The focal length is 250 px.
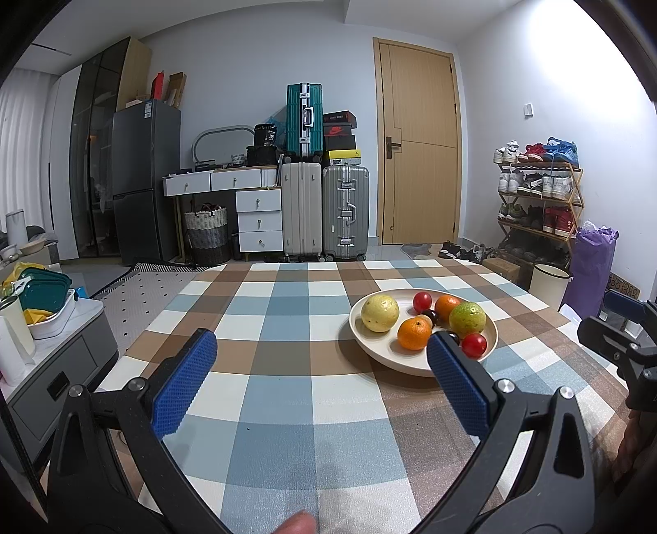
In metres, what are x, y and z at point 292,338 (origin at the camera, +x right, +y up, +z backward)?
(-0.034, -0.094, -0.283)

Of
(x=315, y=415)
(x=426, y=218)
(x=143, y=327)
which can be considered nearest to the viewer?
(x=315, y=415)

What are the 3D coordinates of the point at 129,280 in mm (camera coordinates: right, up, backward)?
(-1378, -162, -1433)

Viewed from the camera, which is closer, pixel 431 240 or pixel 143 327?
pixel 143 327

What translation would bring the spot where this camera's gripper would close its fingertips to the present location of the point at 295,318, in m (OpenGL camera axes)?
(-0.034, -0.045, -0.198)

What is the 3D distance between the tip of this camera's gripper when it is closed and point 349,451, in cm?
10.7

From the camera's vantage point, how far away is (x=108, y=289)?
1278mm

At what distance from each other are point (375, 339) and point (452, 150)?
2.32m

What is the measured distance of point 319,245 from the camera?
5.895 feet

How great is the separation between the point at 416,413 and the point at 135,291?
5.496 ft

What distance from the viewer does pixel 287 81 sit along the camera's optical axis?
5.622ft

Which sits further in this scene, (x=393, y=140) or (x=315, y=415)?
(x=393, y=140)

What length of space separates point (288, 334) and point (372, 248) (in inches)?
74.21

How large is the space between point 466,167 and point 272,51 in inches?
80.71

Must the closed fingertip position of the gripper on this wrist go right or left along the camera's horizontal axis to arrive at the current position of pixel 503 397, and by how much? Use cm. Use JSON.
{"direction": "right", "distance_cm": 5.4}

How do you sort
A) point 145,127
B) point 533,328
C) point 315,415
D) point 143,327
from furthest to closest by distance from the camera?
point 145,127
point 143,327
point 533,328
point 315,415

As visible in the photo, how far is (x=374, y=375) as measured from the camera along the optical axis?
223 millimetres

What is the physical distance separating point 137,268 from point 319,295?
75.28 inches

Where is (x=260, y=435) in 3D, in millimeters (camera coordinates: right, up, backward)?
(-46, -134, -153)

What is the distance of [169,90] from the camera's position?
5.036ft

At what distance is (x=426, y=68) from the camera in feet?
5.68

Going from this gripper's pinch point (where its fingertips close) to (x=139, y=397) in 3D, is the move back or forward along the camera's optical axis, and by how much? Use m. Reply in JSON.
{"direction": "back", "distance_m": 0.079}

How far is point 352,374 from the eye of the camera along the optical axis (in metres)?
0.22

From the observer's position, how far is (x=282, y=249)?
1.79 m

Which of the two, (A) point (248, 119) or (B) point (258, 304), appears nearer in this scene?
(B) point (258, 304)

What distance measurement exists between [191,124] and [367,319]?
2.22 m

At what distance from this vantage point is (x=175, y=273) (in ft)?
5.17
